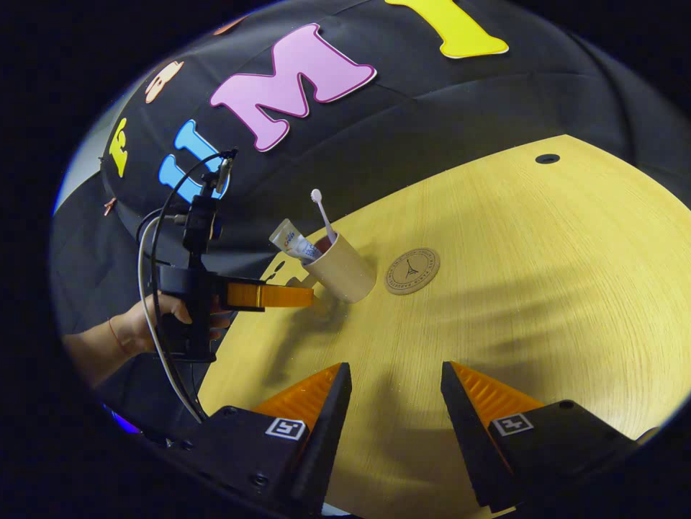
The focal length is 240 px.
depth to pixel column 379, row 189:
599 mm
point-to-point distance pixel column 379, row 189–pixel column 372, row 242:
226 mm
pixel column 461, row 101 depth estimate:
342 mm
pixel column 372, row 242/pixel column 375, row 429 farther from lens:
Pixel column 372, row 242
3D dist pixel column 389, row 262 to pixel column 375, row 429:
273 mm
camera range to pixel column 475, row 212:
311 mm
